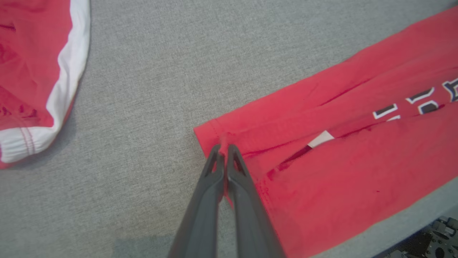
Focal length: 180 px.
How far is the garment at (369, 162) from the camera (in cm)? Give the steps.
Actual size ≈ 13.7 cm
Edges: (326, 69), (394, 213)
Apparent size = √((394 - 326)² + (213 - 69)²) = 159 px
Distance from the camera = focal length · actual size / apparent size = 180 · 13.7 / 159 = 15.5 cm
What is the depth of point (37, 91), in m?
0.118
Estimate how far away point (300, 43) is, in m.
0.160
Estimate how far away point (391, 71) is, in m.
0.154
